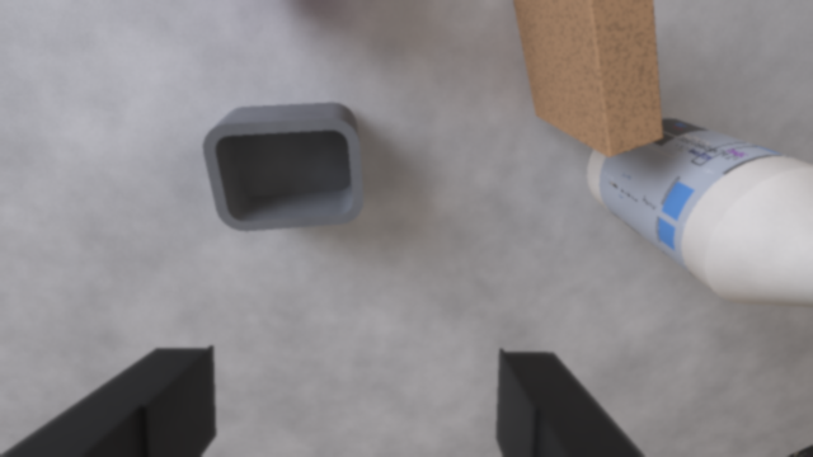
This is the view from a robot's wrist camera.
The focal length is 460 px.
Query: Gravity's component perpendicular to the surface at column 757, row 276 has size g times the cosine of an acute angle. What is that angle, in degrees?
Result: Approximately 58 degrees
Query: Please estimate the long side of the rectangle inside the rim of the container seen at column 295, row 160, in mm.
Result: Approximately 60 mm
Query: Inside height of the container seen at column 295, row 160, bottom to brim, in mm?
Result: Approximately 33 mm
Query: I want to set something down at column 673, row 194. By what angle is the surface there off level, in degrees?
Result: Approximately 90 degrees
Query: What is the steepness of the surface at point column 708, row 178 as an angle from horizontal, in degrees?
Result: Approximately 90 degrees
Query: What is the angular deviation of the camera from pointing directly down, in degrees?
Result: Approximately 27 degrees
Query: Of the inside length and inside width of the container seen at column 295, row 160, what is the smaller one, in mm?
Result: Approximately 43 mm
